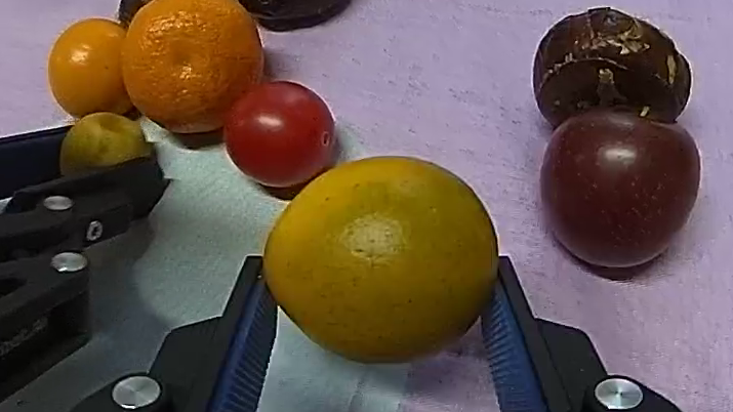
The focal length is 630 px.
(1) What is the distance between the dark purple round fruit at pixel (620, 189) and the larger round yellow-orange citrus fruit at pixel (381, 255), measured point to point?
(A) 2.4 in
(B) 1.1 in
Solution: (A) 2.4 in
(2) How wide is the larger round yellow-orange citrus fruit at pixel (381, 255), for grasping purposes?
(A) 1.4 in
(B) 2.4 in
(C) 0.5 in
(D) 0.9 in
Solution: (A) 1.4 in
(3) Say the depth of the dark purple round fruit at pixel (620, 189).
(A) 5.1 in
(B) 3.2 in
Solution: (A) 5.1 in
